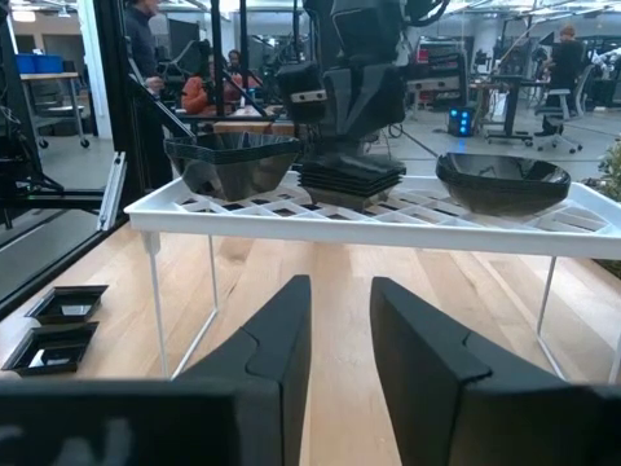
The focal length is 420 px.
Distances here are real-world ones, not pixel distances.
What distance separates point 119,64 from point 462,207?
1.955ft

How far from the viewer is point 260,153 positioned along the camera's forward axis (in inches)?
12.93

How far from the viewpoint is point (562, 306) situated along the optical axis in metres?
0.466

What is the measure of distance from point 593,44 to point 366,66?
437.6 cm

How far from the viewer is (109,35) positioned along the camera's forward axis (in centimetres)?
64.3

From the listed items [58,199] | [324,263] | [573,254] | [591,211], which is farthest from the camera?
[58,199]

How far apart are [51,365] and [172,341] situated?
100 mm

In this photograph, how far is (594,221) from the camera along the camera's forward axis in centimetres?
29.4

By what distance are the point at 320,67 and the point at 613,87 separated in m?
4.515

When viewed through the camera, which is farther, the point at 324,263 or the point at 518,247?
the point at 324,263

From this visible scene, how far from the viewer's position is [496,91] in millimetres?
3827

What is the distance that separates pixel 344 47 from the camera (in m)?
0.387

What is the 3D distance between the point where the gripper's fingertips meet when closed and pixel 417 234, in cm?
16.8

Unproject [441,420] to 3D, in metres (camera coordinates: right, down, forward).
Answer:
(0.020, 0.029, 0.064)

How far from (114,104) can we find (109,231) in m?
0.208

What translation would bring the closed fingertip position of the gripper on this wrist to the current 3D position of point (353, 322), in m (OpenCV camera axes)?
(0.036, 0.074, 0.324)

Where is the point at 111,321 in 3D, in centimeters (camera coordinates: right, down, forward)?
(-20.3, 9.0, 42.4)

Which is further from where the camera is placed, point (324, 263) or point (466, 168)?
point (324, 263)

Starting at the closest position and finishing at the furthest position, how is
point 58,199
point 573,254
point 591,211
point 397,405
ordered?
point 397,405 < point 573,254 < point 591,211 < point 58,199

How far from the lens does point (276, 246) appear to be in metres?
0.616

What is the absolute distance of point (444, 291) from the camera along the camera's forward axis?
49.4 centimetres

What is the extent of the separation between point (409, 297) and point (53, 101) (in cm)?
421.0

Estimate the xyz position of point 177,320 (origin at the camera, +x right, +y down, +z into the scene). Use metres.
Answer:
(-0.136, 0.090, 0.429)

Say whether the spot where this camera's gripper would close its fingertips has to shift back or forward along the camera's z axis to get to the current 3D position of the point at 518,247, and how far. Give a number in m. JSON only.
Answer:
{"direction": "forward", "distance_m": 0.155}

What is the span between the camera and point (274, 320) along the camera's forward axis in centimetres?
7.8

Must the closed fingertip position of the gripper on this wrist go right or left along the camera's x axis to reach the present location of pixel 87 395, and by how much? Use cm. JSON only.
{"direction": "left", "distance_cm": 2.8}

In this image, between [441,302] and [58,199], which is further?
[58,199]
